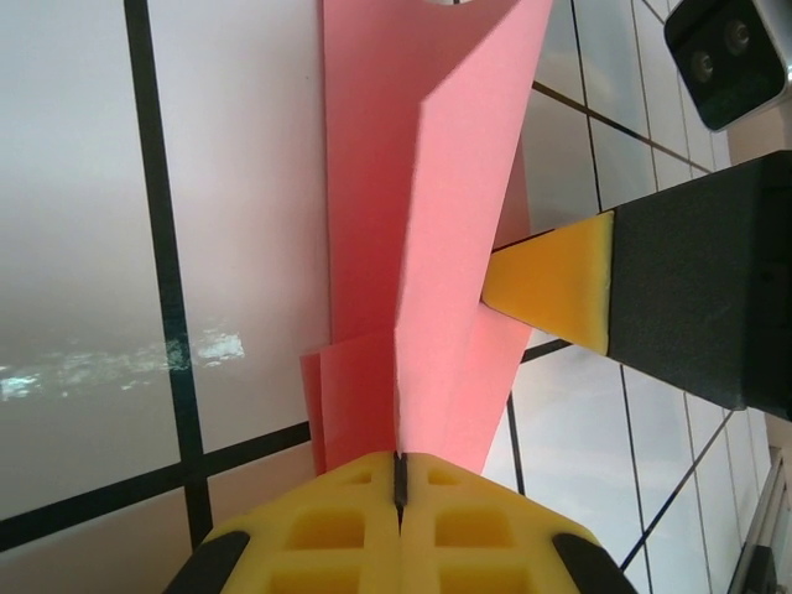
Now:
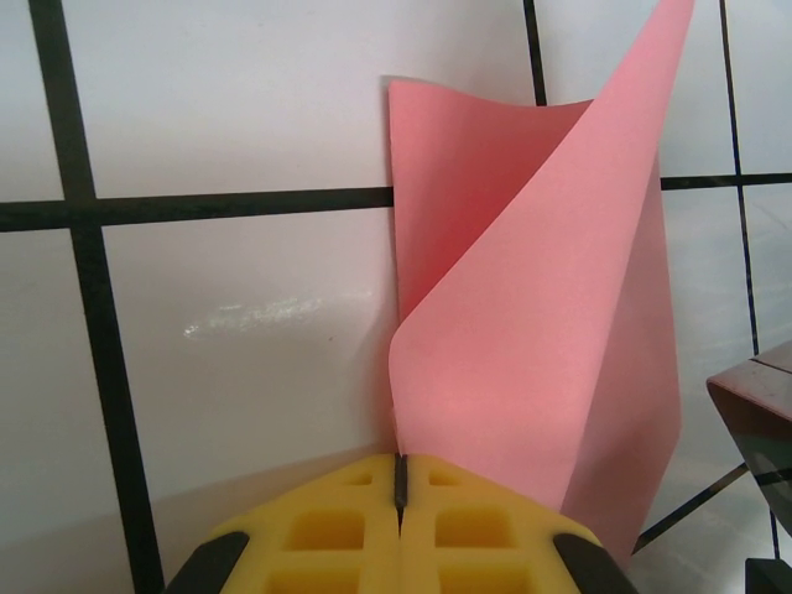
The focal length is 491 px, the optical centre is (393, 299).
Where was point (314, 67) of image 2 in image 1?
out of view
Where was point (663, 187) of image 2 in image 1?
[538, 89]
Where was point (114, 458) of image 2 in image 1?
[136, 88]
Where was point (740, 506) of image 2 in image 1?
[601, 359]
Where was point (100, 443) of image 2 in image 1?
[125, 71]
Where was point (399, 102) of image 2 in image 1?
out of view
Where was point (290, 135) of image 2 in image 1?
out of view
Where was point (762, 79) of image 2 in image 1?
[597, 48]
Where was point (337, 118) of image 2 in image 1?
out of view
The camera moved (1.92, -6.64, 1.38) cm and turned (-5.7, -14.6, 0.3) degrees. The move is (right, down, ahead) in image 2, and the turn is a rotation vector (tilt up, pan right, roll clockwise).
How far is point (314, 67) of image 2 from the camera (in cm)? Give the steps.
Match in image 1: out of view, so can't triangulate
Depth ≈ 8.9 cm
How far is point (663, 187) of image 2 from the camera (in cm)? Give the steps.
Match in image 1: (538, 89)
Lens distortion: small
Without the rotation = (538, 89) rotated by (5.7, 14.6, -0.3) degrees = (700, -4)
Parallax in y = -4 − 187 = -191 px
Pixels from centre = -4 − 299 = -303 px
Depth = (focal length × move down − pixels from centre × move ahead) / parallax = (491 × (-6.64) − (-303) × 1.38) / (-191) = (-3260.24 − (-418.14)) / (-191) = -2842.1 / (-191) = 14.9 cm
